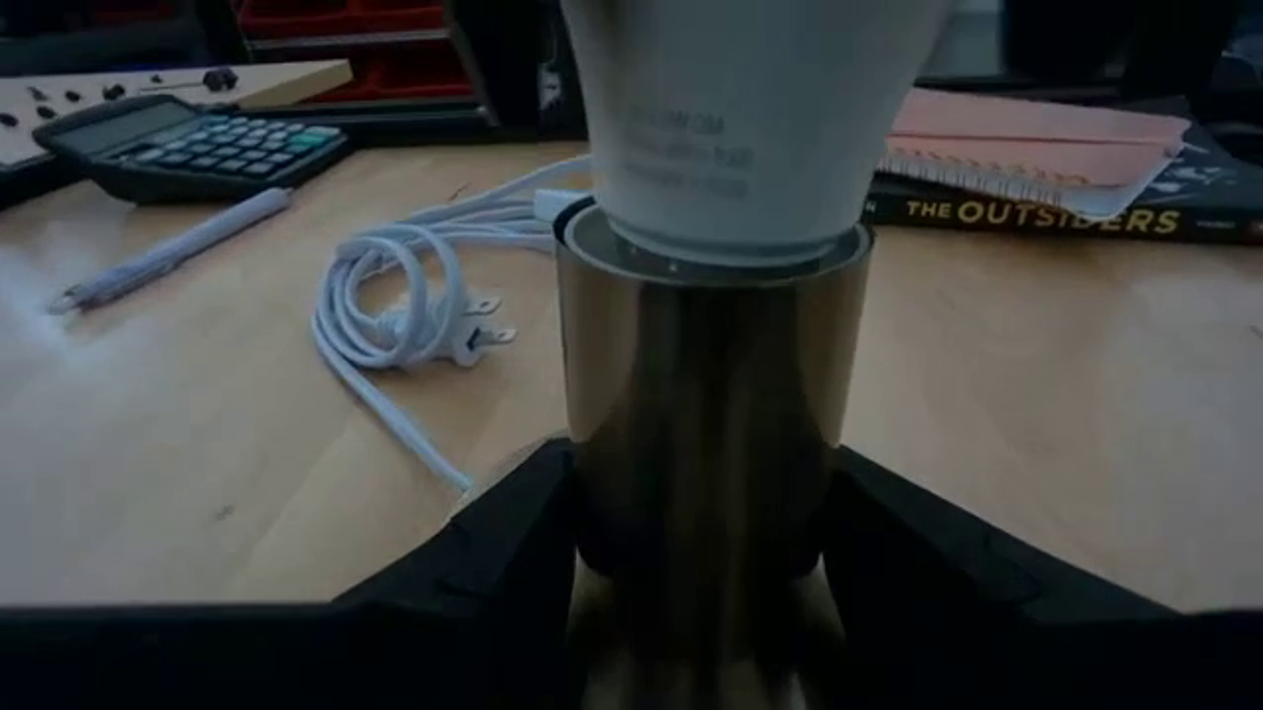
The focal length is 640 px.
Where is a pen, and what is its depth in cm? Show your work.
Location: (168, 251)
Opposite edges: (54, 313), (290, 194)
Apparent size = sqrt((290 - 54)**2 + (313 - 194)**2) = 264 px
Actual size ~ 12.8 cm
Depth = focal length * actual size / apparent size = 640 * 12.8 / 264 = 31.0 cm
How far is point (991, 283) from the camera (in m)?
0.237
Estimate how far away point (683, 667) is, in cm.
9.3
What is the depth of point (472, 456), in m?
0.174
